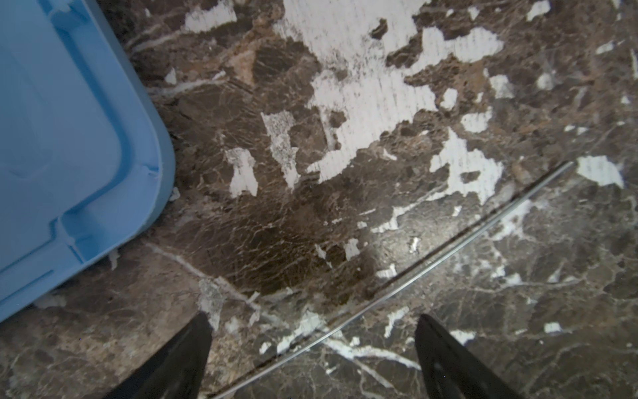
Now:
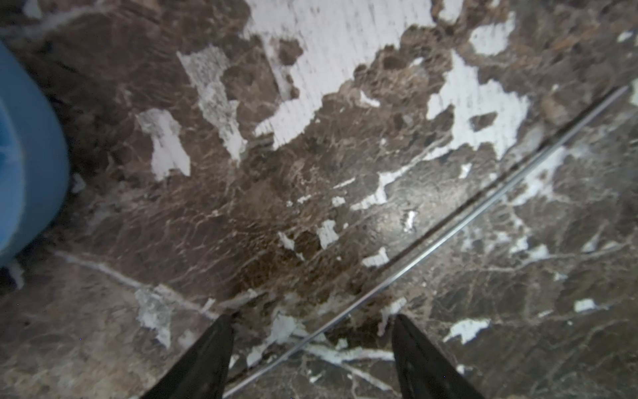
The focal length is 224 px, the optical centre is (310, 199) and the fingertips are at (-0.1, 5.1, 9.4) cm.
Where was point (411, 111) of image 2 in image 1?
[418, 165]
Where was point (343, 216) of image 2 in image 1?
[364, 236]
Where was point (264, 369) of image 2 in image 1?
[289, 358]
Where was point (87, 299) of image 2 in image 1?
[162, 283]
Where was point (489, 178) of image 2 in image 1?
[475, 218]
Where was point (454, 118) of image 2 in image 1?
[449, 173]
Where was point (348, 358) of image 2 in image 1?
[359, 355]
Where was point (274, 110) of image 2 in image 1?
[322, 156]
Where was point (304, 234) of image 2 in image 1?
[334, 247]
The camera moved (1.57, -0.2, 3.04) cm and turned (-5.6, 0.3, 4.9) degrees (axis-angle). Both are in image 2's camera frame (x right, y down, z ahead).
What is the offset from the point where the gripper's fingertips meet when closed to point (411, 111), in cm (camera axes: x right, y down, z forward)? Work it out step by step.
In image 1: (418, 165)
Lens distortion: small, but non-square pixels can throw off triangulation
Estimated depth ≈ 8.1 cm
Right of the camera ≈ 3.6 cm
Down from the camera ≈ -2.9 cm
Offset = (right, down, depth) - fingertips = (3.6, -2.9, 8.1) - (-0.1, 5.1, 9.4) = (3.7, -8.0, -1.3) cm
Between the fingers? no
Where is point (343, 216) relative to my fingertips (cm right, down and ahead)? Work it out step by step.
In image 1: (364, 236)
Lens distortion: small
Without the rotation = (364, 236) rotated by (5.6, -0.3, -4.9) degrees = (364, 209)
Disparity in x = 364 - 343 = 21 px
Pixels from centre = 364 - 310 = 54 px
Depth = (focal length × move right - pixels from centre × move ahead) / disparity = (224 × 1.57 - 54 × 3.04) / 21 = (351.68 - 164.16) / 21 = 187.52 / 21 = 8.9 cm
Right of the camera = (x - centre x) × depth / focal length = (343 - 310) × 8.9 / 224 = 1.3 cm
Down from the camera = (y - centre y) × depth / focal length = (216 - 199) × 8.9 / 224 = 0.7 cm
Offset = (right, down, depth) - fingertips = (1.3, 0.7, 8.9) - (-0.1, 5.1, 9.4) = (1.4, -4.4, -0.5) cm
Between the fingers? no
